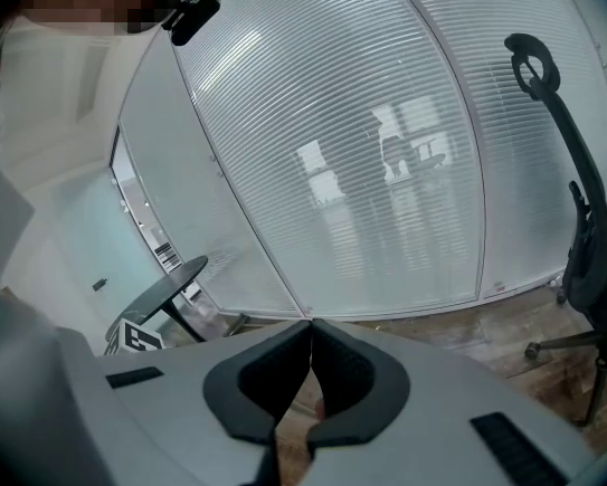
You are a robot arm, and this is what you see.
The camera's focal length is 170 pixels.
Q: Compute the depth of the spot at pixel 266,219 in camera coordinates.
A: The depth is 87.9 centimeters.
Q: How far is the spot at pixel 197,198 away from the spot at pixel 231,220?
A: Estimated: 31.1 centimeters.
Q: I want to know how far the spot at pixel 345,200 is from the camera.
A: That's 68.0 centimeters.
